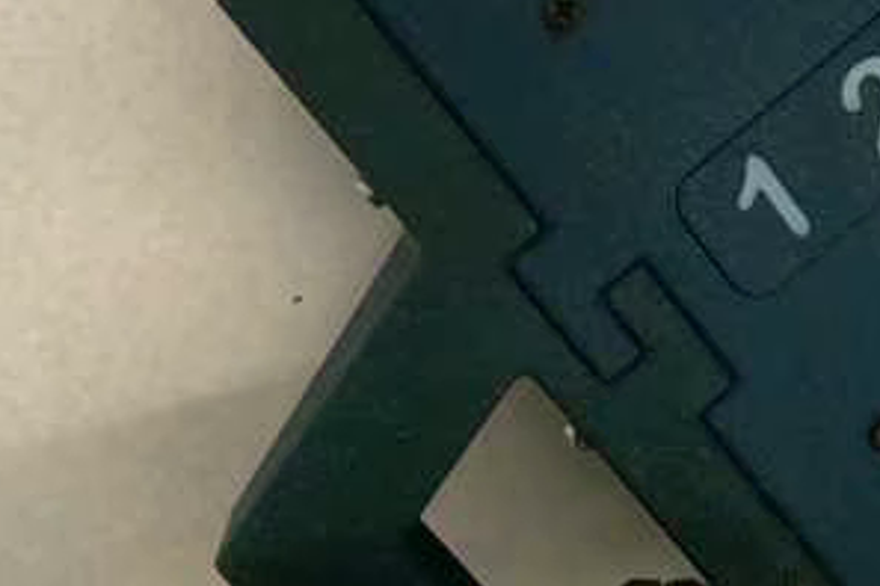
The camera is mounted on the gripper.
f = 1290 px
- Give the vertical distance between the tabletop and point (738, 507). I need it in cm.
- 9 cm
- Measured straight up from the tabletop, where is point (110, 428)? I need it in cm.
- 0 cm
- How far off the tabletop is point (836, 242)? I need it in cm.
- 9 cm
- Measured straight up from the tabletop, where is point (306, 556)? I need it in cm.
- 9 cm
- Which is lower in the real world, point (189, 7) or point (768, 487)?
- point (189, 7)
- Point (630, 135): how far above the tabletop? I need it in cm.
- 9 cm
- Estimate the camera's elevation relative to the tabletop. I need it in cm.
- 22 cm
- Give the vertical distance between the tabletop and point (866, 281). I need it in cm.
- 9 cm
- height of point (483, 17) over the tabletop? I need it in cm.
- 9 cm
